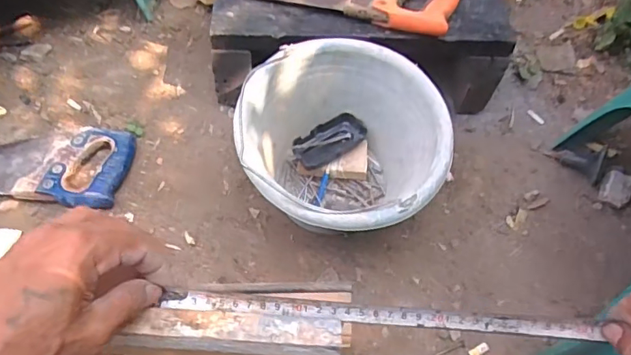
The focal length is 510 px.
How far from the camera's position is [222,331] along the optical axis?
345 millimetres

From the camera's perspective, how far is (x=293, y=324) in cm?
35.2

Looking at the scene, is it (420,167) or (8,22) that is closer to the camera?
(420,167)

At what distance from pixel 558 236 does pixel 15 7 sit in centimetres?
94.3

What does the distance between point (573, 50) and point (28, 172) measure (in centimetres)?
87.5

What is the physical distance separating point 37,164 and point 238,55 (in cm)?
32.9

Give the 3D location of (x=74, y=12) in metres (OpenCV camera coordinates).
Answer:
(-0.414, -0.281, 0.878)

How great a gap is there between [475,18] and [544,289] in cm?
37.8

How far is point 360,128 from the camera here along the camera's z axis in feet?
2.426

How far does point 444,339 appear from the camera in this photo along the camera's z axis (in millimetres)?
652

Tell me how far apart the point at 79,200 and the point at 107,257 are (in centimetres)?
43.5

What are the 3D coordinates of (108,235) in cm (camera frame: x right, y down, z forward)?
(-12.7, 3.6, 30.6)

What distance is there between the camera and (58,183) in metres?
0.693

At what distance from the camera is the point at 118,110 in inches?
30.96

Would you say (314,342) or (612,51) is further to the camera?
(612,51)

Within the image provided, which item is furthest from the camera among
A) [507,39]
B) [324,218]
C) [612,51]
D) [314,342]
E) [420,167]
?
[612,51]

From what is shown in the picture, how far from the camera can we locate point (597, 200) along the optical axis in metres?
0.756

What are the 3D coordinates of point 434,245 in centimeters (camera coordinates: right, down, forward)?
(16.4, 9.5, 71.3)

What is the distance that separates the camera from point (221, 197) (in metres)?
0.729

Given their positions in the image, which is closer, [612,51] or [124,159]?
[124,159]

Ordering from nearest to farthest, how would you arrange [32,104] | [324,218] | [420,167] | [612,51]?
[324,218], [420,167], [32,104], [612,51]

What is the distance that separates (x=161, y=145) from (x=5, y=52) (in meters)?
0.318

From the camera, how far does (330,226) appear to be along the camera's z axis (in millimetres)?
558
